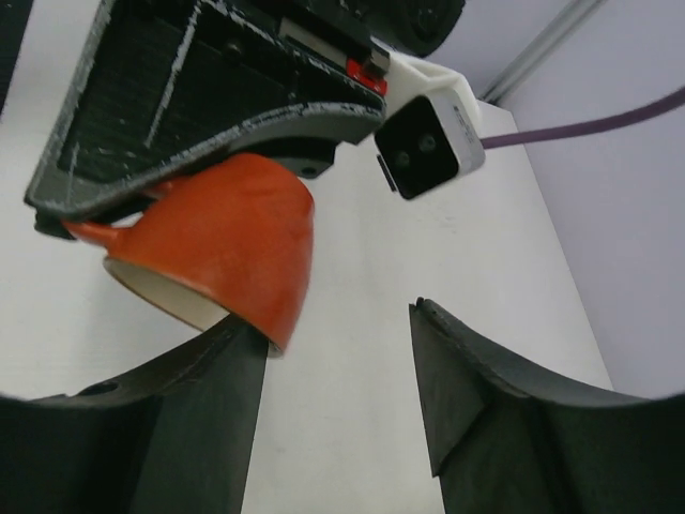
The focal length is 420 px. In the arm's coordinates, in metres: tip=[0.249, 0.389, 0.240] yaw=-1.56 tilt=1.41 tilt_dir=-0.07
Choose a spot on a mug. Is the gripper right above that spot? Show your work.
Mug: at (219, 252)
Spot straight below the gripper: (216, 409)
Offset right in the image ≈ -0.047 m
Offset up in the image ≈ 0.002 m
Image right, in the arm's axes = (cos(yaw), sin(yaw)) = (cos(-1.56), sin(-1.56)) = (0.011, -1.000)
Image up, in the arm's axes = (-sin(yaw), cos(yaw)) = (1.000, 0.011)
Move = offset right × image right + offset up × image up = -0.047 × (0.011, -1.000) + 0.002 × (1.000, 0.011) = (0.001, 0.047) m
Target = tip + move = (0.249, 0.389) + (0.001, 0.047) = (0.250, 0.436) m
Distance to move = √(0.001² + 0.047²) = 0.047 m
Lined up (within 0.02 m)? 0.047 ≥ 0.02, so no
